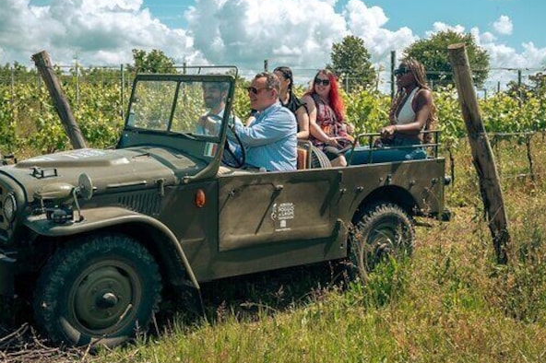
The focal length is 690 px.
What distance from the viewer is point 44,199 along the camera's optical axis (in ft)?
15.2

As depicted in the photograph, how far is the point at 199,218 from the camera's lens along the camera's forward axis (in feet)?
16.7

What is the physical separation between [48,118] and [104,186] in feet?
30.0

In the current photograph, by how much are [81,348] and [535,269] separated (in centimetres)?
373

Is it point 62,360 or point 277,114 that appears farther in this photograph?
point 277,114

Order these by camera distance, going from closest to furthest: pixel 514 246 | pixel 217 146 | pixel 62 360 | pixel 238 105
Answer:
pixel 62 360 → pixel 217 146 → pixel 514 246 → pixel 238 105

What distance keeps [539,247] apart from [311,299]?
2172 millimetres

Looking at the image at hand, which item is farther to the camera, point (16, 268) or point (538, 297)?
point (538, 297)

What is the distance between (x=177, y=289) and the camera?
505cm

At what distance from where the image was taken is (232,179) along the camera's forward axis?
5.19 meters

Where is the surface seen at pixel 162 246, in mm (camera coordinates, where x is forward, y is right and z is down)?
(4883, -774, 456)

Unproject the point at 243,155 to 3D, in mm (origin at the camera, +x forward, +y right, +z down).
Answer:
(5732, -249, -219)

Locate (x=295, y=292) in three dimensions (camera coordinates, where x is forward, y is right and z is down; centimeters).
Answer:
(625, 20, 100)

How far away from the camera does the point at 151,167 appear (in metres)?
5.08

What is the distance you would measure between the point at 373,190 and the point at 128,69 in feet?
51.9

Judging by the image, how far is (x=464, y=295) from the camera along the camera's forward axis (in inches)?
221

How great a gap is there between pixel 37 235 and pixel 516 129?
12686 millimetres

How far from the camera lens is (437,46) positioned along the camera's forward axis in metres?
76.7

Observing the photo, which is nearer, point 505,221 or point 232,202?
point 232,202

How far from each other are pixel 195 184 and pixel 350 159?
205cm

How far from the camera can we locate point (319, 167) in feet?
20.6

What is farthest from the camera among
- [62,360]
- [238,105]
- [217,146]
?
[238,105]

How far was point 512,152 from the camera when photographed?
1475 cm
